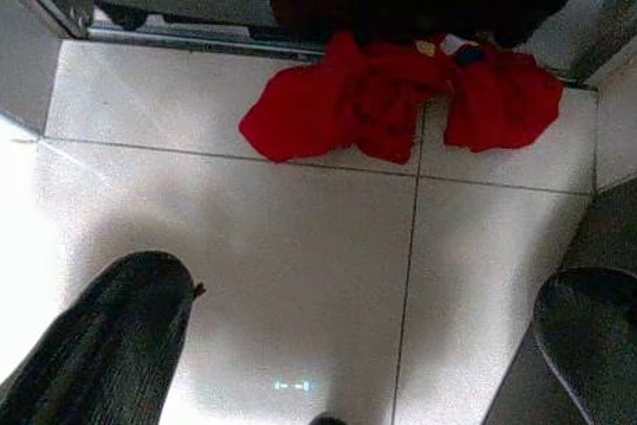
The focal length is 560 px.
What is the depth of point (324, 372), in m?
0.667
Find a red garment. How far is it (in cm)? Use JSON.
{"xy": [361, 97], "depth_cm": 63.5}
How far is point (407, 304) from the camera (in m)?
0.669
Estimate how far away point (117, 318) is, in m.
0.075
